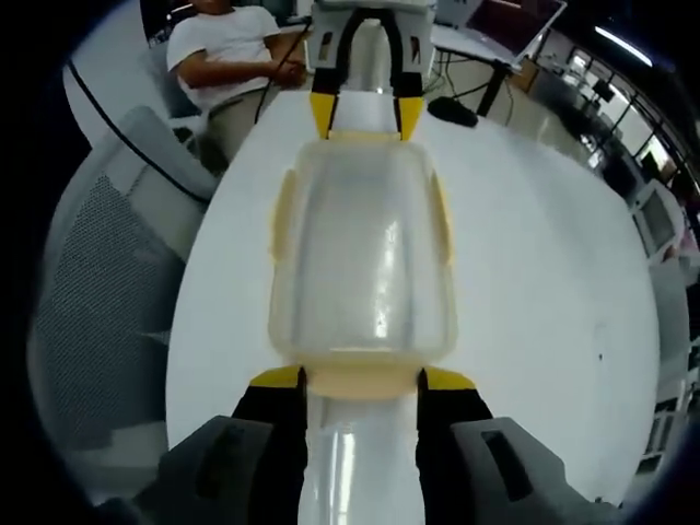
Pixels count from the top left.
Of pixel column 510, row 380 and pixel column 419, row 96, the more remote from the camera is pixel column 510, row 380.
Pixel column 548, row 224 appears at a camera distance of twenty-seven centimetres.
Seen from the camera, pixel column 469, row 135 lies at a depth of thirty-three centimetres.
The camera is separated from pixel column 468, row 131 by thirty-four centimetres.
